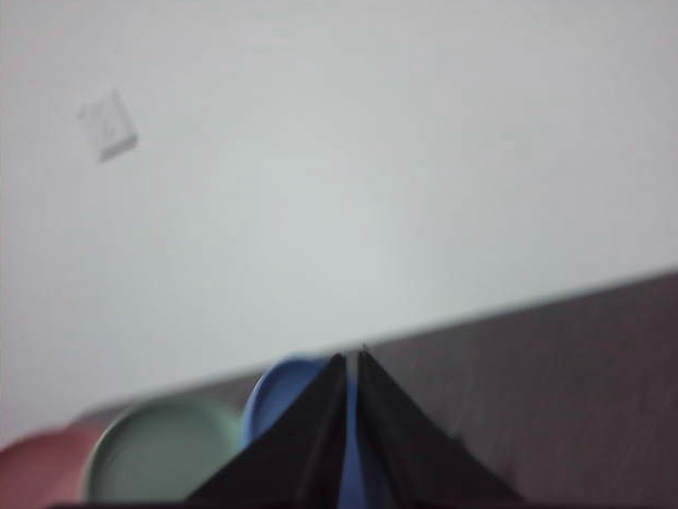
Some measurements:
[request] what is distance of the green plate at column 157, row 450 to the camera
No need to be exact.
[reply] It's roughly 44 centimetres from the lens.
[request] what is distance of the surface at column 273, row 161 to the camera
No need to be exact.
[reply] It's roughly 81 centimetres from the lens.
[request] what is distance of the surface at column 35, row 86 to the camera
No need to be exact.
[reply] It's roughly 90 centimetres from the lens.
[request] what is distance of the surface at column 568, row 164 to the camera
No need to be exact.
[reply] It's roughly 68 centimetres from the lens.
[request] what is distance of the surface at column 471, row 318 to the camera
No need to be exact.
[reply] It's roughly 77 centimetres from the lens.
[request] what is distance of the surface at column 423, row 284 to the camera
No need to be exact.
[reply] It's roughly 80 centimetres from the lens.
